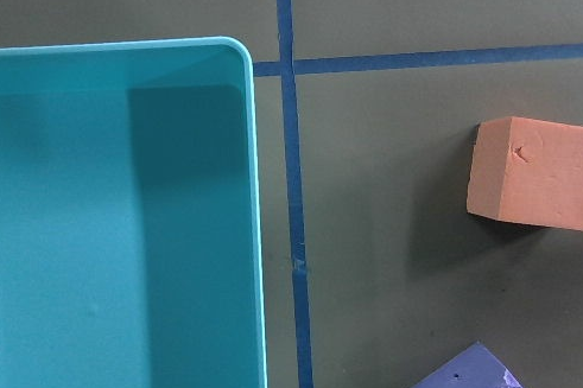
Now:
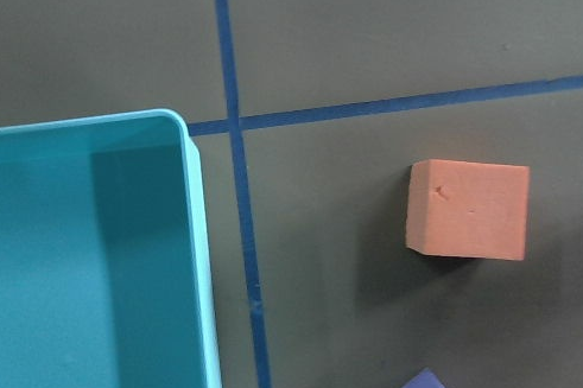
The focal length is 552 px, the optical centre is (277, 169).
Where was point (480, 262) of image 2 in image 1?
[546, 234]
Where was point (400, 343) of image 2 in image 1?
[451, 314]
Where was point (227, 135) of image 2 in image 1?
[278, 79]
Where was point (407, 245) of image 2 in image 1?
[469, 210]
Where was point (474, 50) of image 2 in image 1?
[556, 2]
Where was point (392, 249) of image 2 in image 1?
[450, 214]
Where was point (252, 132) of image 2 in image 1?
[306, 77]
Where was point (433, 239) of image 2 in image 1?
[509, 204]
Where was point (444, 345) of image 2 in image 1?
[498, 320]
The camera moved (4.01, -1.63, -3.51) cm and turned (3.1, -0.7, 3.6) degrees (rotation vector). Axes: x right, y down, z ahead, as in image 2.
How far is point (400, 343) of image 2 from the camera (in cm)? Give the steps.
Same point in image 1: (451, 314)
Lens distortion: small
Corrected for the turn = (451, 314) rotated by (-3.1, 0.7, -3.6) degrees = (471, 335)
Disparity in x = 471 - 400 = 71 px
Pixels from centre = 471 - 277 = 194 px
Depth = (focal length * move right - pixels from centre * move ahead) / disparity = (552 * 4.01 - 194 * (-3.51)) / 71 = (2213.52 - (-680.94)) / 71 = 2894.46 / 71 = 40.8 cm
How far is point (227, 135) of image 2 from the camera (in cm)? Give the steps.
Same point in image 1: (278, 79)
Lens distortion: small
Corrected for the turn = (278, 79) rotated by (-3.1, 0.7, -3.6) degrees = (280, 109)
Disparity in x = 280 - 227 = 53 px
Pixels from centre = 280 - 277 = 3 px
Depth = (focal length * move right - pixels from centre * move ahead) / disparity = (552 * 4.01 - 3 * (-3.51)) / 53 = (2213.52 - (-10.53)) / 53 = 2224.05 / 53 = 42.0 cm
